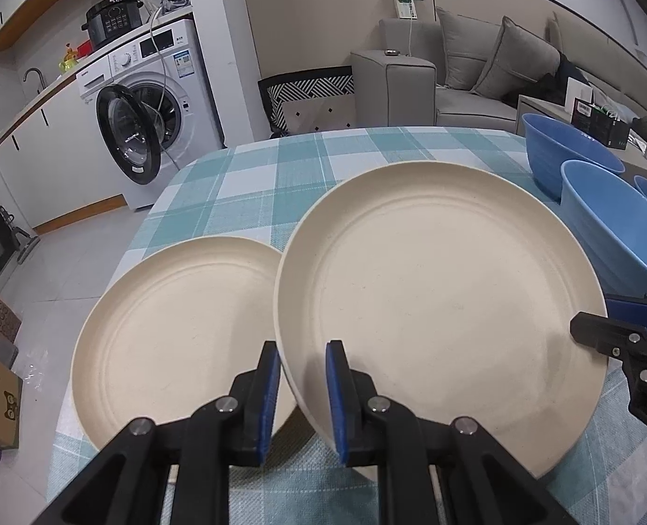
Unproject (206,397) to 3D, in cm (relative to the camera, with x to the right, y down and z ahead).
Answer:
(-7.5, 8.7, 16.1)

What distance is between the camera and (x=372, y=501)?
11.0 cm

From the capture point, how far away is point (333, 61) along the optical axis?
1342 mm

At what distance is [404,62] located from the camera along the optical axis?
30.14 inches

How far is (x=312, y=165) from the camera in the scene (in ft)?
1.237

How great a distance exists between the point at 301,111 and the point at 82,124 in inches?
49.44

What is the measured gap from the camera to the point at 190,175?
41.5 cm

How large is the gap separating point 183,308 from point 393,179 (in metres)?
0.187

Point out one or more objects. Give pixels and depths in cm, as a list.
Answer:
- checked tablecloth [259,188]: 34.8 cm

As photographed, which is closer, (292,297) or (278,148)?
(292,297)

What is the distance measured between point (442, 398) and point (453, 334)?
3.8 centimetres

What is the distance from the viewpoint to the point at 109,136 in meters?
0.939

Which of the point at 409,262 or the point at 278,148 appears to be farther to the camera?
the point at 278,148

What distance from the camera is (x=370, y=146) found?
1.351 feet

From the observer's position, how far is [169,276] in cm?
23.1

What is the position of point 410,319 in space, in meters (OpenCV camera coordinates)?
(0.049, 0.031, 0.154)

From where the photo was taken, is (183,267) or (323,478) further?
(183,267)

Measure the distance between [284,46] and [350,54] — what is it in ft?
1.207
